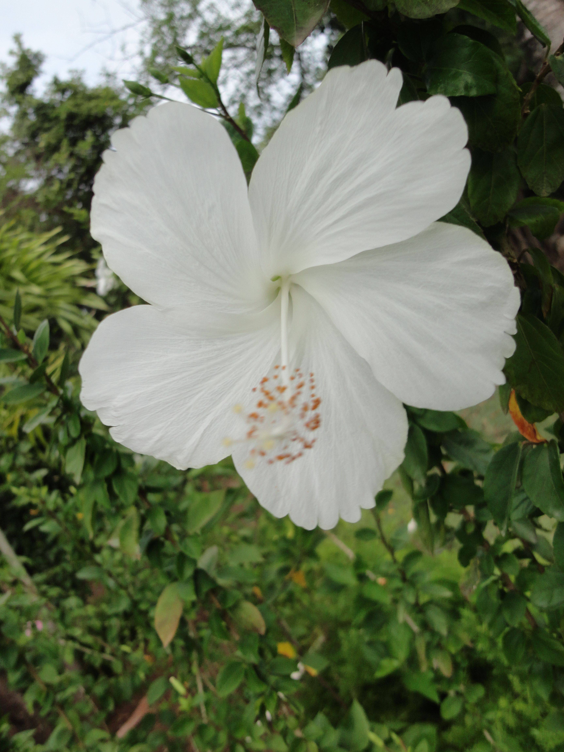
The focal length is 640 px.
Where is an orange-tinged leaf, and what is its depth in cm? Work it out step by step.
Location: (168, 614)
Opposite edges: (164, 647), (172, 583)
Apparent size = √((172 - 164)² + (647 - 583)²) = 64 px
True size ≈ 3.4 cm
Depth = focal length · true size / apparent size = 640 · 3.4 / 64 = 34.0 cm
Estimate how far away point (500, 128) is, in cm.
20.8
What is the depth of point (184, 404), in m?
0.210
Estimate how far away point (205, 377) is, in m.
0.211
